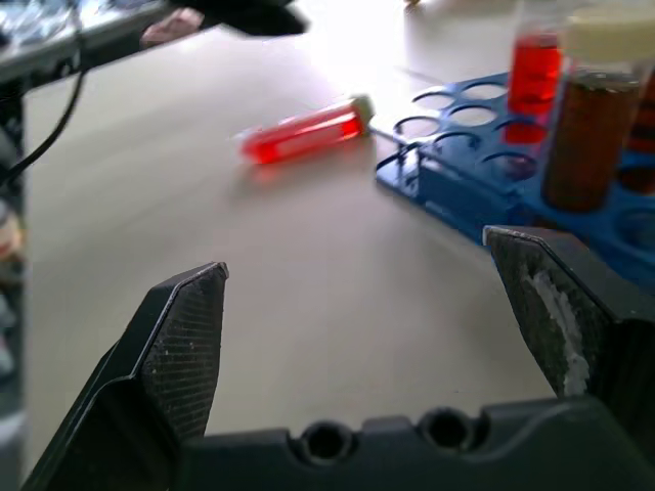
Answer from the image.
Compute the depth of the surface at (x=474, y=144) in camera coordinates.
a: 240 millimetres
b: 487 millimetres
a
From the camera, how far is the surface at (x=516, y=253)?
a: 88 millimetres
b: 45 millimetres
a
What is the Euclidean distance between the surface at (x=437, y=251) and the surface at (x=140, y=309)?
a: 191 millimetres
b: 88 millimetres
a
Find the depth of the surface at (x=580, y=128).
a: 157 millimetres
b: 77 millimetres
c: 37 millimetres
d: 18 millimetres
a
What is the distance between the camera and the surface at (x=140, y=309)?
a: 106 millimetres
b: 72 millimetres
b
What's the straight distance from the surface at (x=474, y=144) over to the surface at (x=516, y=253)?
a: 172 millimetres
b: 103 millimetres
a
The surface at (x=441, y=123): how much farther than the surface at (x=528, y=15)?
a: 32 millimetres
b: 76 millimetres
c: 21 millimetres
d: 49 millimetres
d
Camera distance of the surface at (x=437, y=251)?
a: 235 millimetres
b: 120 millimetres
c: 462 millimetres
a
